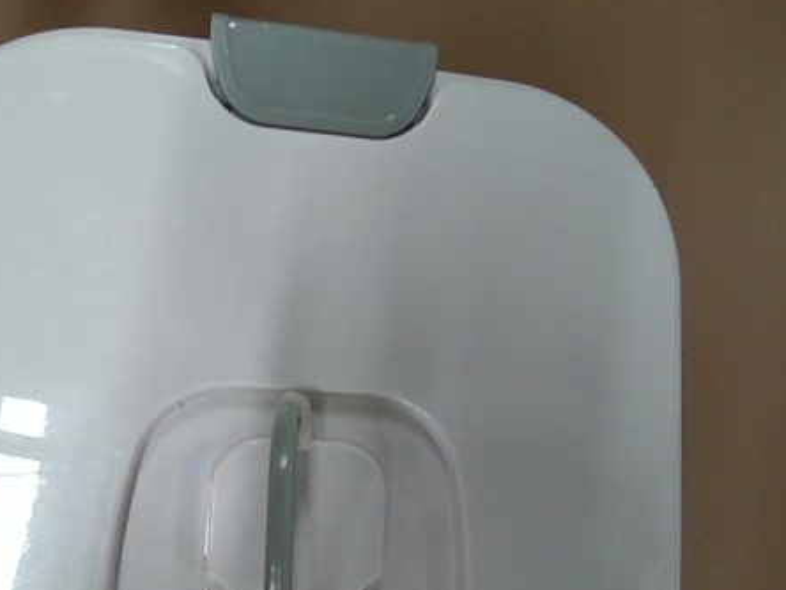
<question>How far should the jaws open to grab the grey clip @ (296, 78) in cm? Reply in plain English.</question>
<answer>The grey clip @ (296, 78) has a width of 2.6 cm.</answer>
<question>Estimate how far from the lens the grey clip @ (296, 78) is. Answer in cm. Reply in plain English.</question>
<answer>From where the picture was taken, the grey clip @ (296, 78) is about 18.5 cm away.</answer>
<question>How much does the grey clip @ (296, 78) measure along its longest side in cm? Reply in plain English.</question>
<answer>The longest side of the grey clip @ (296, 78) is approximately 5.8 cm.</answer>
